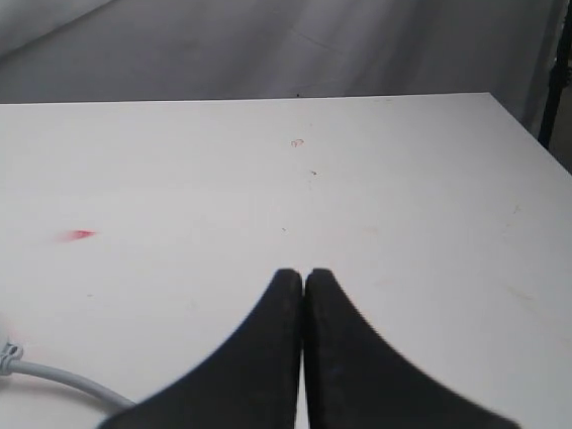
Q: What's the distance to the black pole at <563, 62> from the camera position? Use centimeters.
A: 88.8
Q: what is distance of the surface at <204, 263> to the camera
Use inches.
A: 15.7
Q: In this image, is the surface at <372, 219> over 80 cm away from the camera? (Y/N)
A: N.
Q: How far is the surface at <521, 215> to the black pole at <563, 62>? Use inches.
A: 23.3
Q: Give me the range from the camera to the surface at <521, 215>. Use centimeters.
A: 45.1
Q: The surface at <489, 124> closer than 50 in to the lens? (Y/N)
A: Y.
